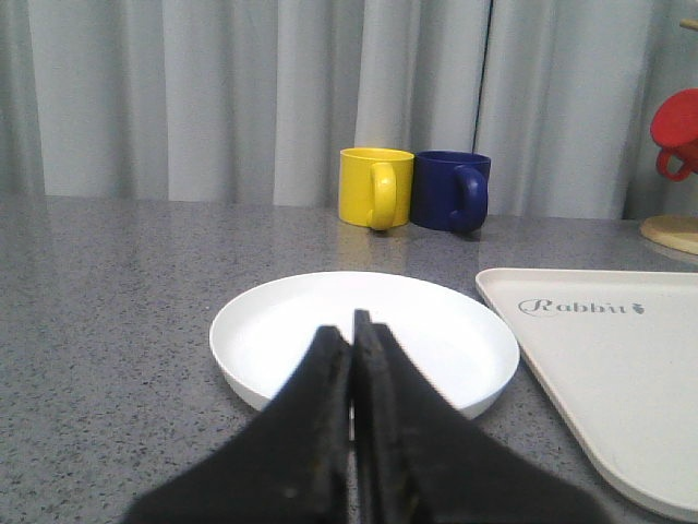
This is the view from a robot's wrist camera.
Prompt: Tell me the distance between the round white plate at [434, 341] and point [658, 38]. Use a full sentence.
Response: The real-world distance between the round white plate at [434, 341] and point [658, 38] is approximately 523 mm.

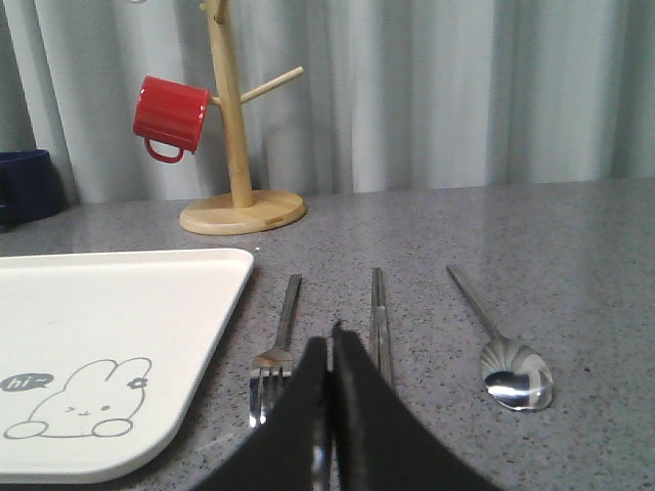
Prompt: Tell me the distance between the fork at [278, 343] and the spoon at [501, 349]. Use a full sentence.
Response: The real-world distance between the fork at [278, 343] and the spoon at [501, 349] is approximately 139 mm.

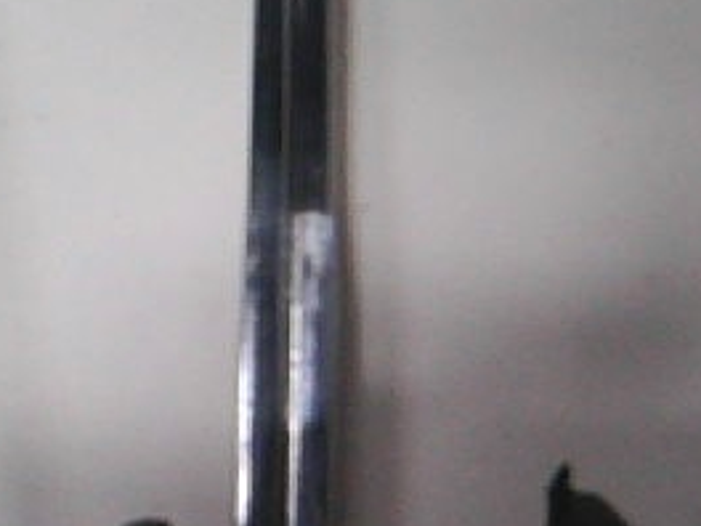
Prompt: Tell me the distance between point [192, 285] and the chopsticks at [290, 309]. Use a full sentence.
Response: The real-world distance between point [192, 285] and the chopsticks at [290, 309] is approximately 11 mm.

